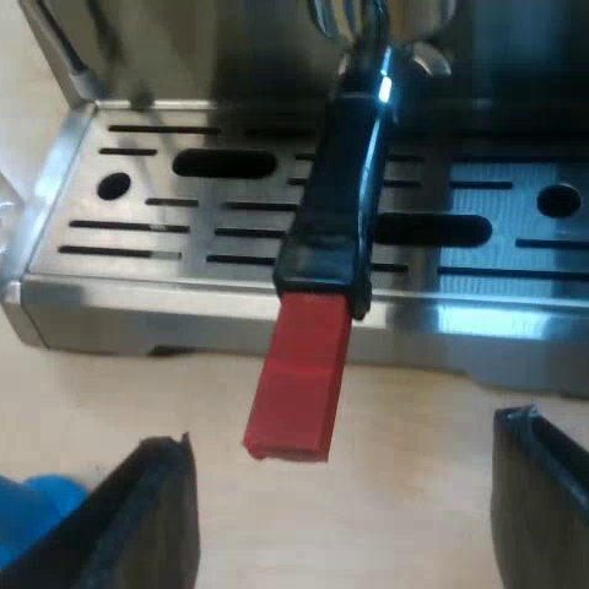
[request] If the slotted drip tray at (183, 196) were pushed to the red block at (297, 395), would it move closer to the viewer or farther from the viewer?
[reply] closer
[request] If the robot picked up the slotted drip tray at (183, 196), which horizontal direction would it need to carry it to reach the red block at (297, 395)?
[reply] right
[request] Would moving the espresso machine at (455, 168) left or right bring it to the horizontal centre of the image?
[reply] left
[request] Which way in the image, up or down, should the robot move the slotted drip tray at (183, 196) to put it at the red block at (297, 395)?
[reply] down
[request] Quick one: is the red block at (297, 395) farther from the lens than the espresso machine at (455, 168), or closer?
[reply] closer
